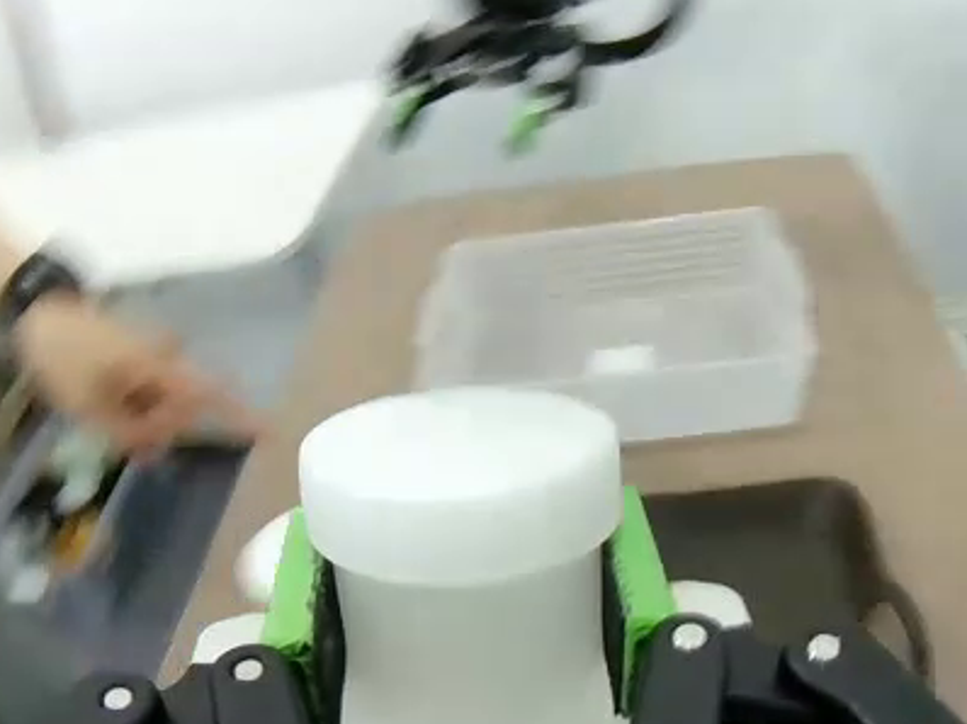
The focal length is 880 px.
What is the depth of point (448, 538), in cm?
11.3
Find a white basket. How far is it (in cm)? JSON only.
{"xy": [664, 321], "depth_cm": 74.8}
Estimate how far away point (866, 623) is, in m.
0.456
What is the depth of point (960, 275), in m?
1.569
